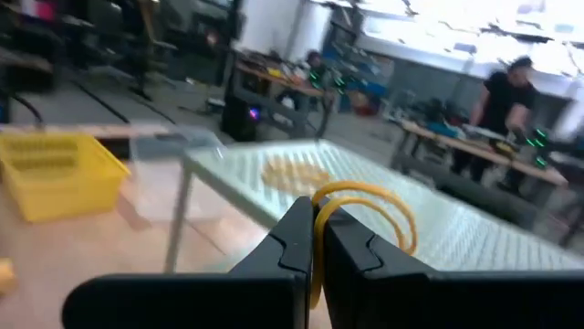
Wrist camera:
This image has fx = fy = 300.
Input: Please verify whether the lens is less than 3 m from the spot at pixel (x=338, y=33).
Output: No.
Input: Which is at a greater distance from the camera, the spot at pixel (x=108, y=33) or the spot at pixel (x=191, y=39)?
Output: The spot at pixel (x=191, y=39).
Input: Depth estimate for the spot at pixel (x=206, y=122), please. Report lengths in meters. A rough figure will do.
Output: 3.8 m.
